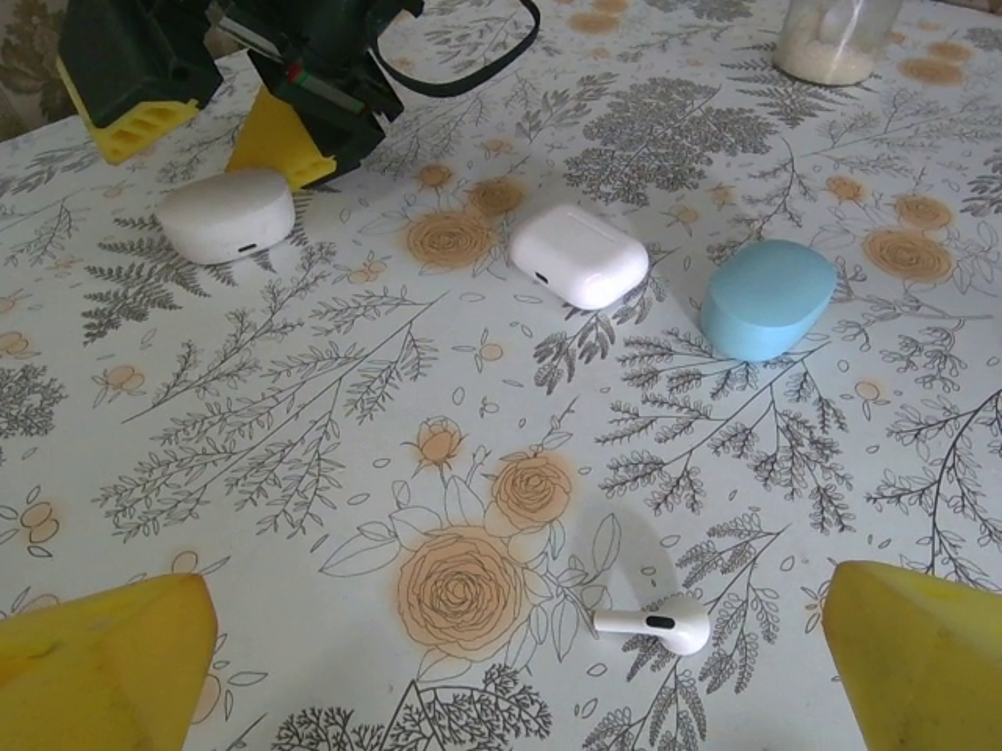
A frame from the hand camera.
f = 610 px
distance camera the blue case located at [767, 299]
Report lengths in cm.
About 23.3 centimetres.

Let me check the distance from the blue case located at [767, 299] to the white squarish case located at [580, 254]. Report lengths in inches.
About 3.0 inches.

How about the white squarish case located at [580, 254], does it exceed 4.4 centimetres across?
Yes.

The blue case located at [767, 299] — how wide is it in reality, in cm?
About 5.7 centimetres.

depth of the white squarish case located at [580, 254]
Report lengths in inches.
About 10.1 inches.

